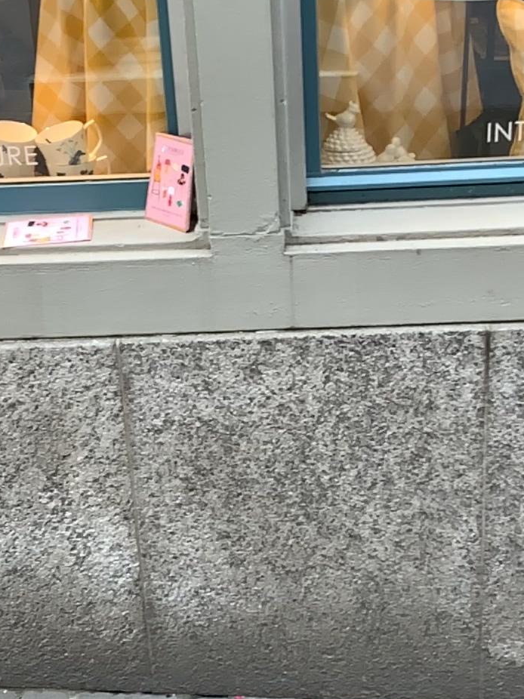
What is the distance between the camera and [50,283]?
199 centimetres

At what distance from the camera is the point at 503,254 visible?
1955mm

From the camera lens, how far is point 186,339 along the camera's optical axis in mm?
2009

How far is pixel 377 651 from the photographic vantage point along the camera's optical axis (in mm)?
2238

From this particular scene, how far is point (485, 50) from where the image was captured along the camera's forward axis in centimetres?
246

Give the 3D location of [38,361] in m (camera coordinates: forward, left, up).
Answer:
(2.03, 0.38, -0.02)

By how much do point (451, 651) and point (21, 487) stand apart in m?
0.85

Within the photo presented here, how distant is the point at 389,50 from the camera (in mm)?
2268

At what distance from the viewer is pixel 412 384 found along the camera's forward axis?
2.03 metres

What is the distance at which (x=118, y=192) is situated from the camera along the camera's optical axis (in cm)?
209

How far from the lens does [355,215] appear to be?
6.57ft

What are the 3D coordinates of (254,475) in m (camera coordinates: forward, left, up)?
(2.10, 0.01, -0.22)

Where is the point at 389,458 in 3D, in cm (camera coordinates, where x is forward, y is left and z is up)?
(208, -22, -19)
